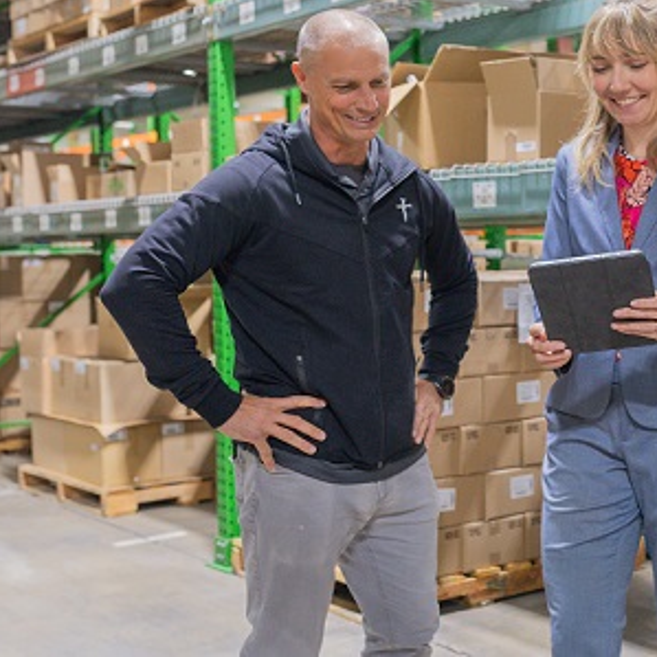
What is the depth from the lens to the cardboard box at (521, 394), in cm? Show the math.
Edges: (481, 399), (547, 396)
Actual size across the view ≈ 24.3 cm
Size in pixels = √((547 - 481)² + (399 - 396)²) = 66 px
Focal length ≈ 1250 px
Distance from the camera = focal length × actual size / size in pixels = 1250 × 24.3 / 66 = 460.2 cm
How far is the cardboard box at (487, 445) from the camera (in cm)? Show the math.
Edges: (459, 448), (521, 448)
Actual size across the view ≈ 22.6 cm
Size in pixels = 521 - 459 = 62 px
Distance from the camera = focal length × actual size / size in pixels = 1250 × 22.6 / 62 = 455.6 cm
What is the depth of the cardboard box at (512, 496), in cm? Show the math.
Edges: (483, 493), (541, 493)
Actual size across the view ≈ 21.6 cm
Size in pixels = 541 - 483 = 58 px
Distance from the camera = focal length × actual size / size in pixels = 1250 × 21.6 / 58 = 465.5 cm
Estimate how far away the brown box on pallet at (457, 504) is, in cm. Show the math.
Edges: (459, 475), (459, 524)
Actual size across the view ≈ 17.8 cm
Size in pixels = 524 - 475 = 49 px
Distance from the camera = focal length × actual size / size in pixels = 1250 × 17.8 / 49 = 454.1 cm
